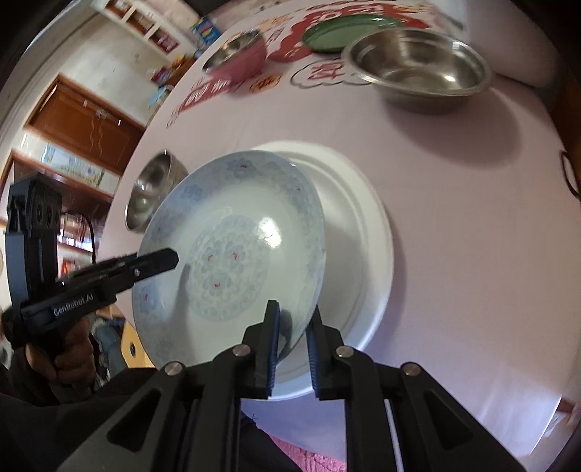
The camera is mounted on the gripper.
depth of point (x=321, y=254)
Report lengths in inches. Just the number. 3.9
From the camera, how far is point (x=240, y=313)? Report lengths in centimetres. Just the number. 14.4
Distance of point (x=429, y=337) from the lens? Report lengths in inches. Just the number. 4.7
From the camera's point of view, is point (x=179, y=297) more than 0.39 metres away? No
